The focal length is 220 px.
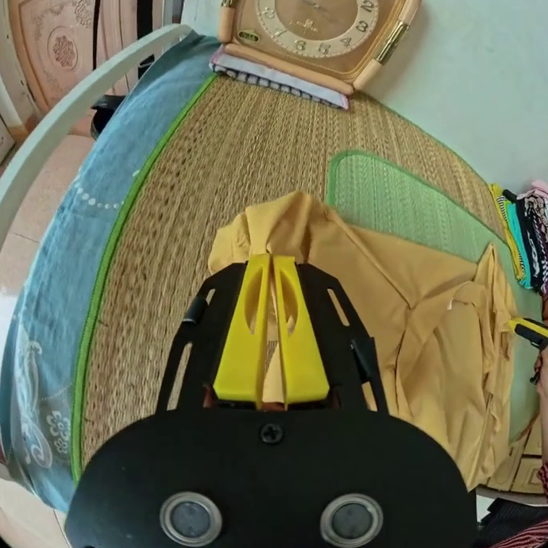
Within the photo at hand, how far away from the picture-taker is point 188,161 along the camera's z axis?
305 mm

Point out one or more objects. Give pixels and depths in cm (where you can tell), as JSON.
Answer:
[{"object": "clock", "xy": [320, 8]}, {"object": "woven straw mat", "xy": [237, 155], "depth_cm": 33.3}, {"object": "yellow shirt", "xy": [436, 329]}, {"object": "green mat", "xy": [396, 194]}, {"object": "white rail", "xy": [31, 155]}]

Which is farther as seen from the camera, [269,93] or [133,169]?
[269,93]

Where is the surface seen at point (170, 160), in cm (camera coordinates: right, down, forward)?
(-16.0, -17.2, 29.5)

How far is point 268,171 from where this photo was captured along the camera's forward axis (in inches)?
13.61

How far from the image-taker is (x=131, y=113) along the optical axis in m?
0.286

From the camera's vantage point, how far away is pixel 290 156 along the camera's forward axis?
1.197 ft

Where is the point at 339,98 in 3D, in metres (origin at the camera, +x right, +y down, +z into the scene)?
(0.161, -0.425, 0.429)

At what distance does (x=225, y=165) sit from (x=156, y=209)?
0.422 feet

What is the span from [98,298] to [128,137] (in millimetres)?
259

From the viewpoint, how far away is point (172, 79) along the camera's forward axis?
32.2 cm

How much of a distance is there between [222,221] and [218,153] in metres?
0.123

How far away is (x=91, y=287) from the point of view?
0.230 metres

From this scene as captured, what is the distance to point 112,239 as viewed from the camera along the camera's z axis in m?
0.248

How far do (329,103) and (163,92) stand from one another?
372mm

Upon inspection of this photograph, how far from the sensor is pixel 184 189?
29.5cm

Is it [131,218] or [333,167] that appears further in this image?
[333,167]
